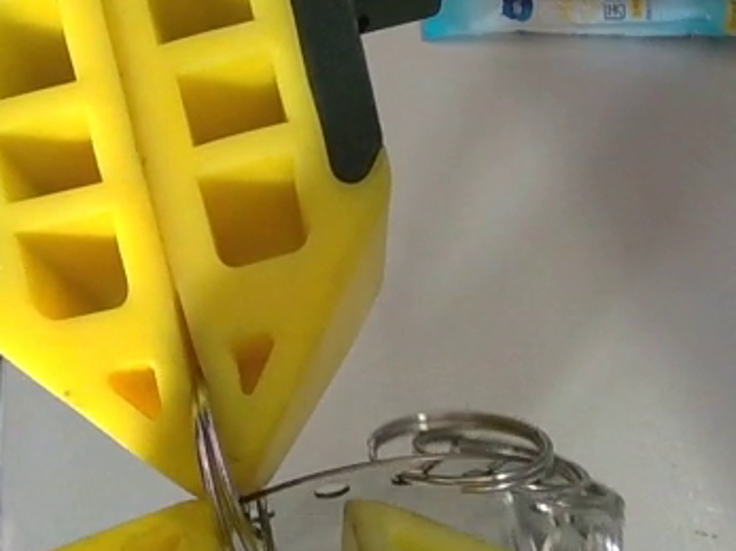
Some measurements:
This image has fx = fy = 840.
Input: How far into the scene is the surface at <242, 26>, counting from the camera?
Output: 3.4 in
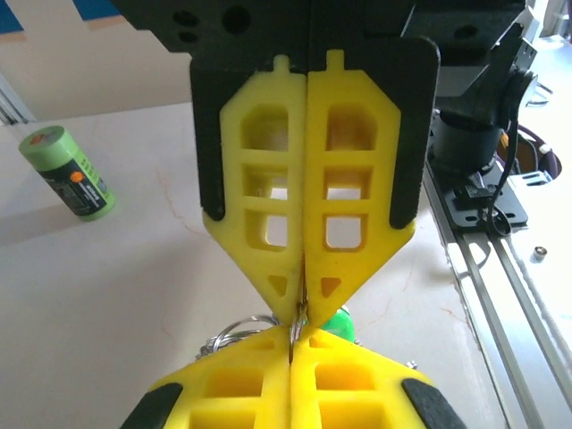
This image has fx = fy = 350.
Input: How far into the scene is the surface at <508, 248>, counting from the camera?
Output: 12.5 in
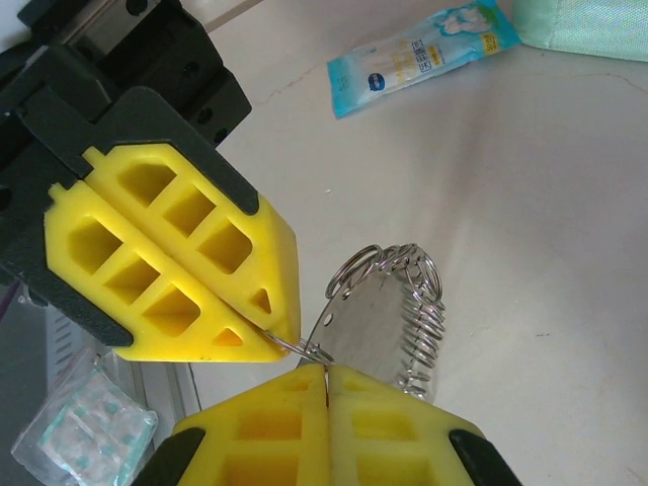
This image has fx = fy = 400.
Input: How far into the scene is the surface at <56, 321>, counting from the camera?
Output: 14.7 in
